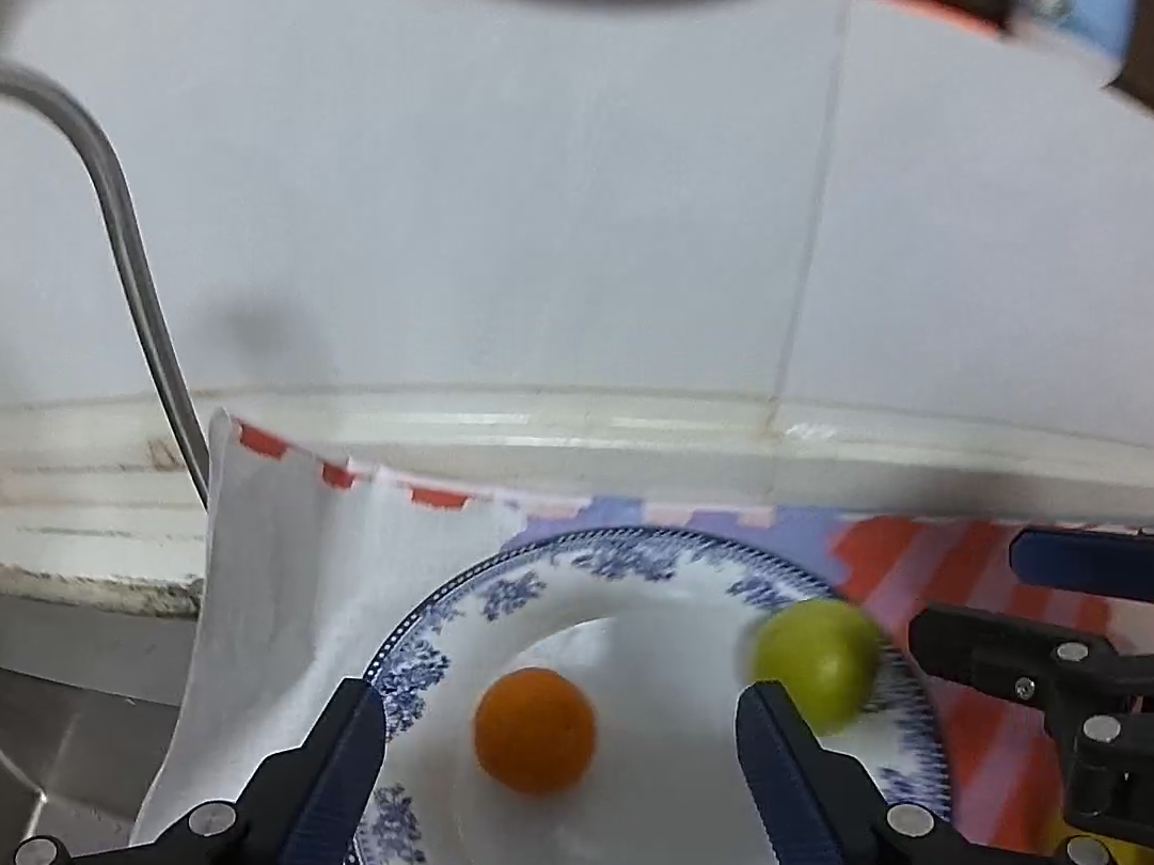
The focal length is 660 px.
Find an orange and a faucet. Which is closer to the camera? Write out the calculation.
Orange: pixel (534, 729), depth ≈ 19.3 cm
Faucet: pixel (100, 162), depth ≈ 12.3 cm
Depths: 12.3 < 19.3
Answer: faucet
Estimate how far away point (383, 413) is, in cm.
29.4
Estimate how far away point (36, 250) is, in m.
0.227
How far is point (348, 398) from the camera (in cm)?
29.2
